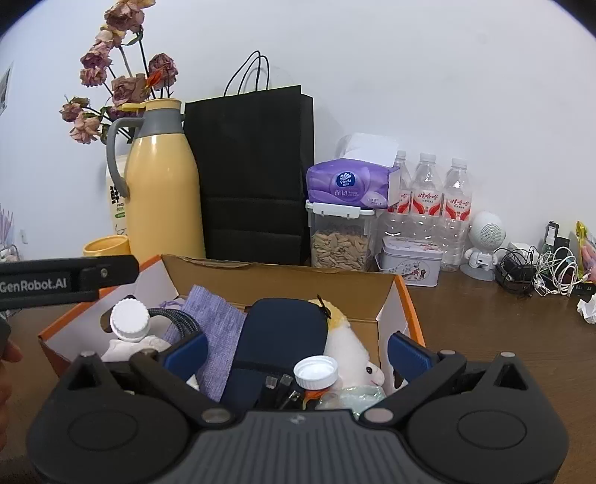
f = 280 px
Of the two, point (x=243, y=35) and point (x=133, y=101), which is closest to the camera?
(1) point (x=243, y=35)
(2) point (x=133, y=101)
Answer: 2
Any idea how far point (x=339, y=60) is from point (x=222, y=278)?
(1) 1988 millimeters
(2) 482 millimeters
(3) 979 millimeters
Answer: 2
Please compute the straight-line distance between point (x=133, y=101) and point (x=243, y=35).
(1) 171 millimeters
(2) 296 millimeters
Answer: 2
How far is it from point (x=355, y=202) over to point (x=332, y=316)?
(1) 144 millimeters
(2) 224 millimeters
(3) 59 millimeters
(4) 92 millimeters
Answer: 2
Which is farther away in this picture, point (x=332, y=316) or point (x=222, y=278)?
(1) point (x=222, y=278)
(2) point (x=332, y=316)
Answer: 1
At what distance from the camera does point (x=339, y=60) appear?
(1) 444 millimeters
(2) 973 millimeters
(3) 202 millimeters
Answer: 1
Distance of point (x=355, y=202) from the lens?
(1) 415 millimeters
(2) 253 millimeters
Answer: 1
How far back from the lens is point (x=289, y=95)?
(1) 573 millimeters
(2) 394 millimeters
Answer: 2
